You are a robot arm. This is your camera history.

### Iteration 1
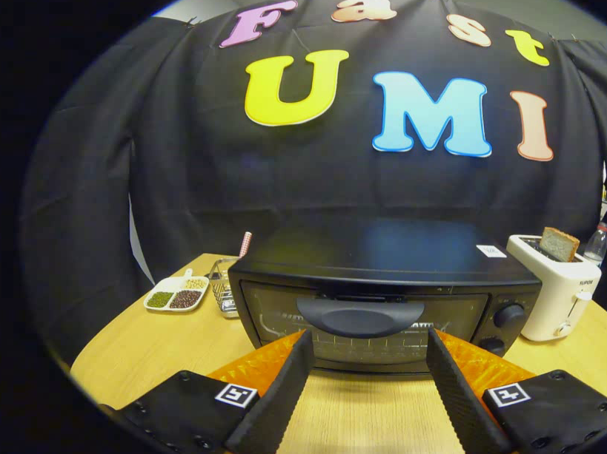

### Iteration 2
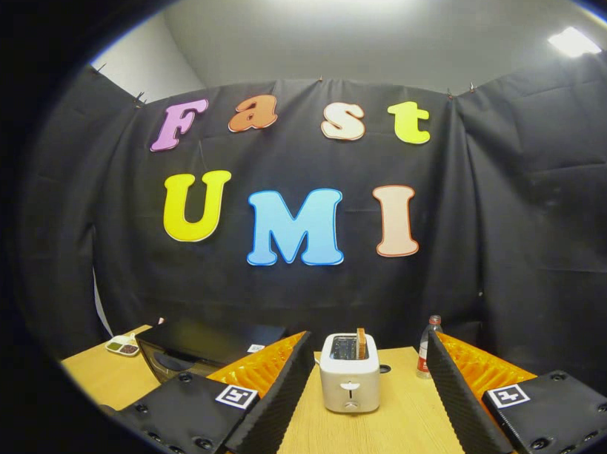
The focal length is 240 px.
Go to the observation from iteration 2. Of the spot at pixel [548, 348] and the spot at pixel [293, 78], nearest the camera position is the spot at pixel [548, 348].
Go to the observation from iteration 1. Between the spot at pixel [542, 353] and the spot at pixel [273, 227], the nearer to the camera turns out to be the spot at pixel [542, 353].
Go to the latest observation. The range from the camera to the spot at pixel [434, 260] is 876 millimetres.
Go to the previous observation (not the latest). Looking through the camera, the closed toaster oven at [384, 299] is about 180 millimetres away.
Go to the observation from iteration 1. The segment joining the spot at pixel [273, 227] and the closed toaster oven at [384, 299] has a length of 611 millimetres.
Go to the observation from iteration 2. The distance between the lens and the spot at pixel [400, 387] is 433 millimetres.
